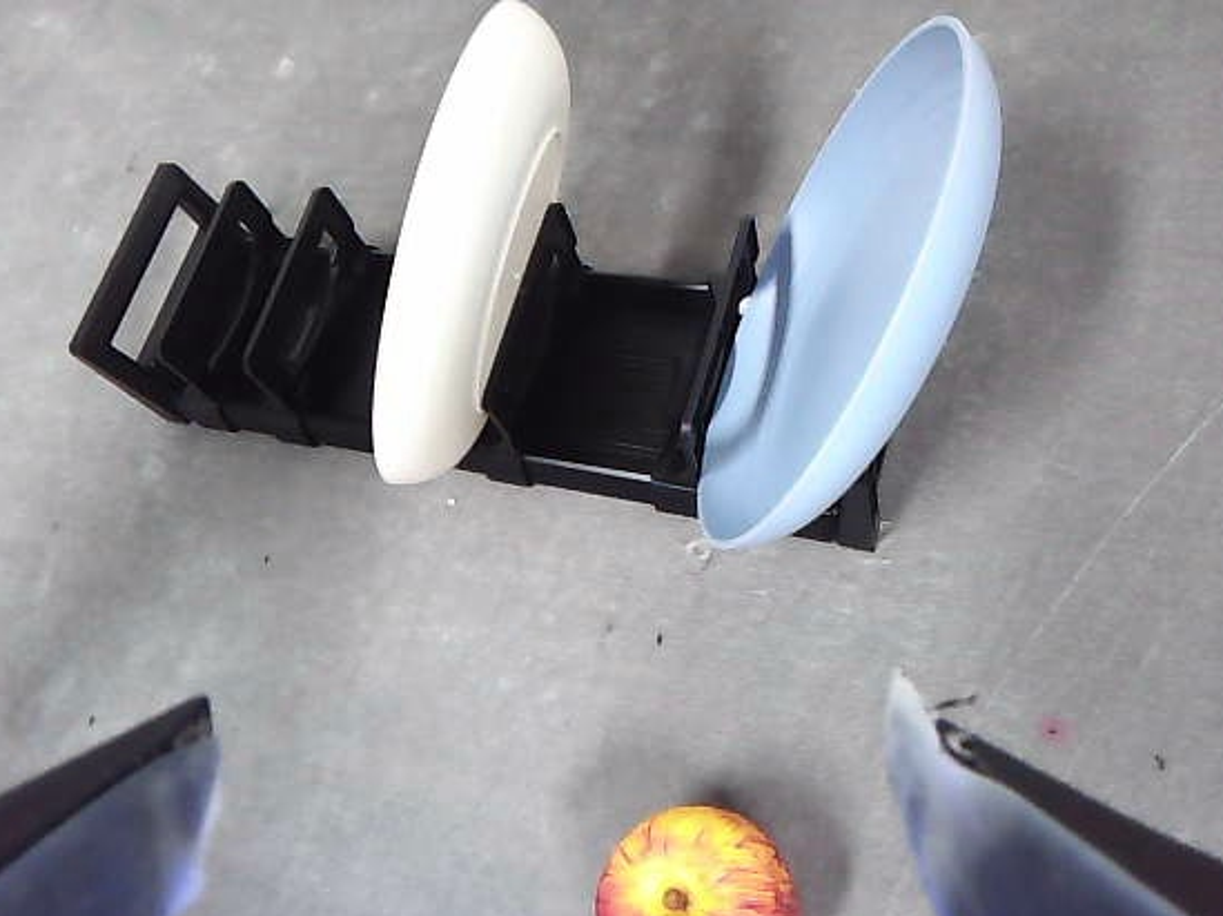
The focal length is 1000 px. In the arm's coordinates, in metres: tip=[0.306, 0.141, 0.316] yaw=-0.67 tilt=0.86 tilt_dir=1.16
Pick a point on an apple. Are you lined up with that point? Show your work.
Apple: at (698, 910)
Spot straight below the gripper: (752, 904)
Gap right in the image ~ -0.019 m
Gap up in the image ~ -0.001 m
Image right, in the arm's axes = (cos(yaw), sin(yaw)) = (cos(-0.67), sin(-0.67)) = (0.784, -0.621)
Image up, in the arm's axes = (-sin(yaw), cos(yaw)) = (0.621, 0.784)
Move = gap right * image right + gap up * image up = -0.019 * (0.784, -0.621) + (-0.001) * (0.621, 0.784) = (-0.016, 0.011) m
Target = tip + move = (0.306, 0.141) + (-0.016, 0.011) = (0.290, 0.152) m
Distance to move = sqrt((-0.016)**2 + 0.011**2) = 0.019 m
Lined up (within 0.02 m)? 0.019 < 0.02, so yes
